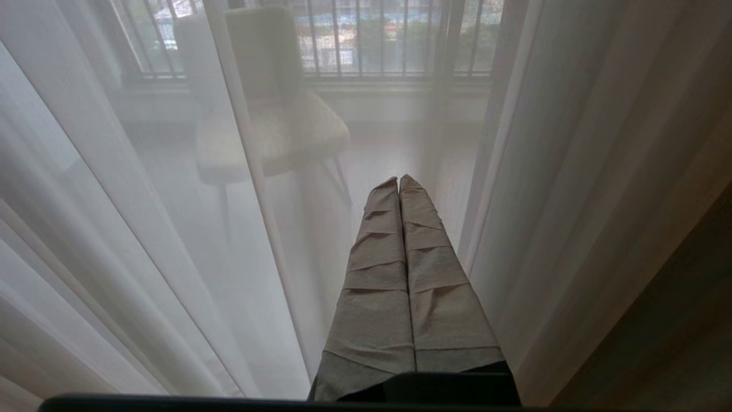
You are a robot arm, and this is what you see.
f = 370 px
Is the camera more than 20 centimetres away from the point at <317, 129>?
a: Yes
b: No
a: Yes
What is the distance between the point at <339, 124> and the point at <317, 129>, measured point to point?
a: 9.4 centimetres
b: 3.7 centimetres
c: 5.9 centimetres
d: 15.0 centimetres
b: 3.7 centimetres
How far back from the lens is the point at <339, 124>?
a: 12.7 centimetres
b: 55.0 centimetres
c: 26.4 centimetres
b: 55.0 centimetres
